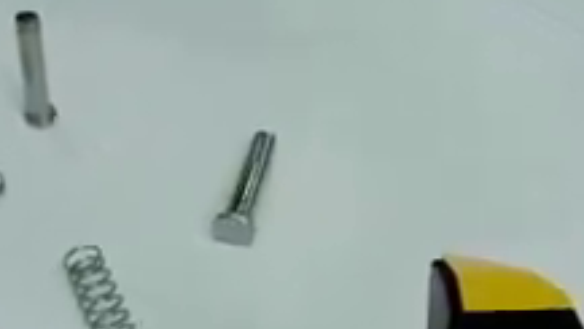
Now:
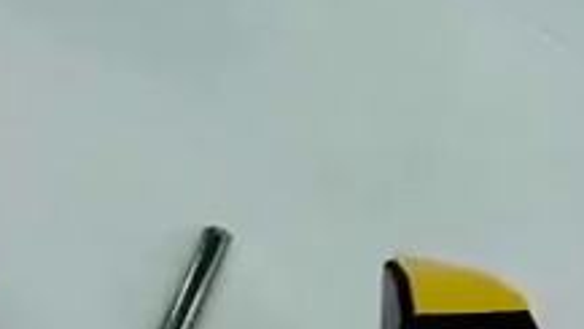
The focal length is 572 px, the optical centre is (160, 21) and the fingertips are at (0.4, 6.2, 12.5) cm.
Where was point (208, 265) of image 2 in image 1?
[263, 152]
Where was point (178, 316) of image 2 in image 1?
[246, 186]
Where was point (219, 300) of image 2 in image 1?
[273, 179]
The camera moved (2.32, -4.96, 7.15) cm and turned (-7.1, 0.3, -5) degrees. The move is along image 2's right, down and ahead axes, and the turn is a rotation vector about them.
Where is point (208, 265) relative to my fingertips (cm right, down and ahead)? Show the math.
In image 1: (263, 152)
Lens distortion: noticeable, but triangulation still works here
Corrected for the turn = (263, 152) rotated by (7.1, -0.3, 5) degrees = (249, 87)
Shift in y = 87 − 265 = -178 px
Pixels from centre = 87 − 21 = 66 px
Depth = (focal length × move down − pixels from centre × move ahead) / shift = (572 × (-4.96) − 66 × 7.15) / (-178) = (-2837.12 − 471.9) / (-178) = -3309.02 / (-178) = 18.6 cm
Right of the camera ≈ 1.7 cm
Down from the camera ≈ 8.5 cm
From the fingertips = (right, down, depth) − fingertips = (1.7, 8.5, 18.6) − (0.4, 6.2, 12.5) = (1.3, 2.3, 6.1) cm
If I closed now, would that point be between the fingertips? no
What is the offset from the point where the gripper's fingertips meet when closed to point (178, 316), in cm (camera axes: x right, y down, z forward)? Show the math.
In image 1: (246, 186)
Lens distortion: too large to triangulate
Depth by eye ≈ 16.6 cm
Right of the camera ≈ 0.6 cm
Down from the camera ≈ 9.5 cm
From the fingertips = (right, down, depth) − fingertips = (0.6, 9.5, 16.6) − (0.4, 6.2, 12.5) = (0.2, 3.3, 4.1) cm
If I closed now, would that point be between the fingertips? no
